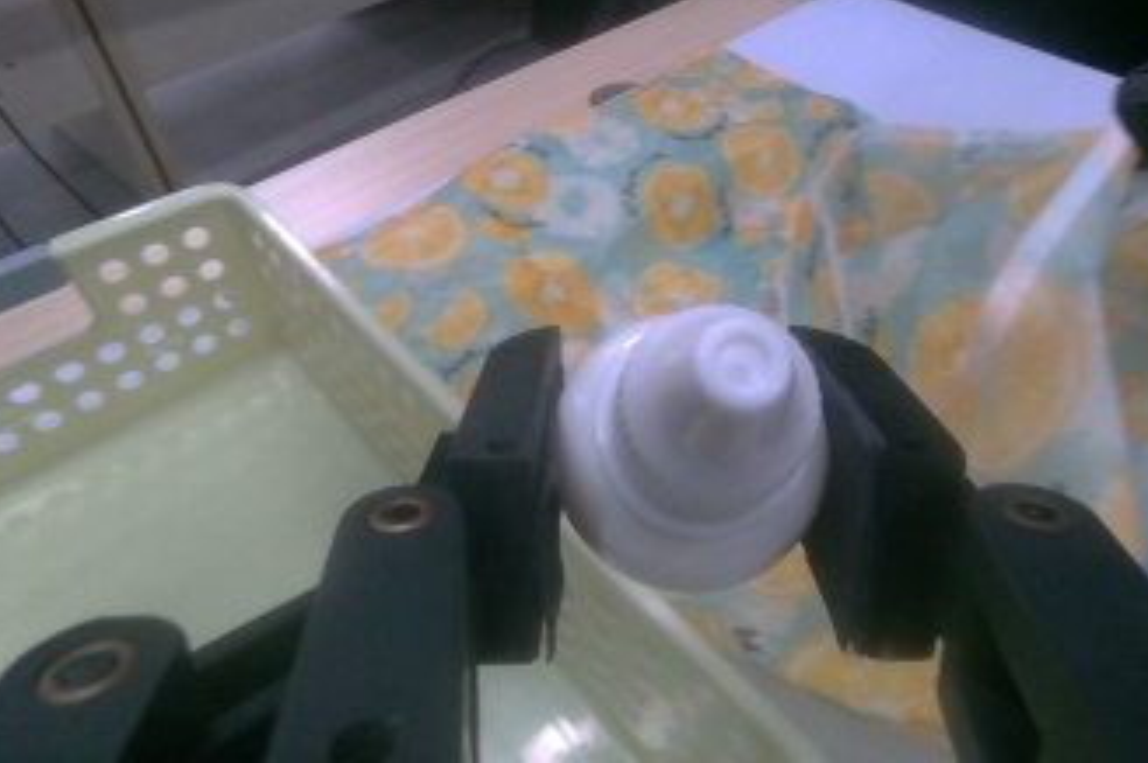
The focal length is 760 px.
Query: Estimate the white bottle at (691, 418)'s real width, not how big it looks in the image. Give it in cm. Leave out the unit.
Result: 2.9
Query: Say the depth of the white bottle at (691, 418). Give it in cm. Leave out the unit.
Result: 7.1
